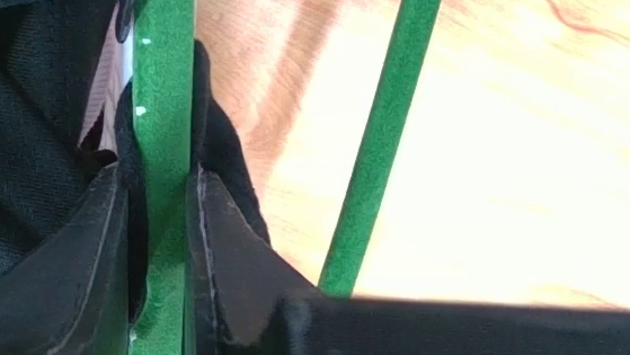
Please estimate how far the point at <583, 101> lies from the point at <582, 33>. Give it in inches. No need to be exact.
Estimated: 1 in.
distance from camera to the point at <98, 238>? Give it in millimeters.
Somewhere near 101 mm.
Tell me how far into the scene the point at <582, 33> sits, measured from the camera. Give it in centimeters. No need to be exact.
The depth is 26 cm.
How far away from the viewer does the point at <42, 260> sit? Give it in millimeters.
It's roughly 91 mm from the lens.
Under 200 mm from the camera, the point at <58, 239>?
yep
